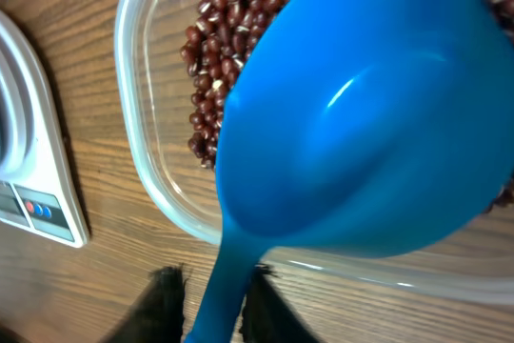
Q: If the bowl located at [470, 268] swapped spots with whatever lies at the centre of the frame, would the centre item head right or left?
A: right
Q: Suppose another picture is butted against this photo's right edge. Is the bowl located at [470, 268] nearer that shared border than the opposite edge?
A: yes
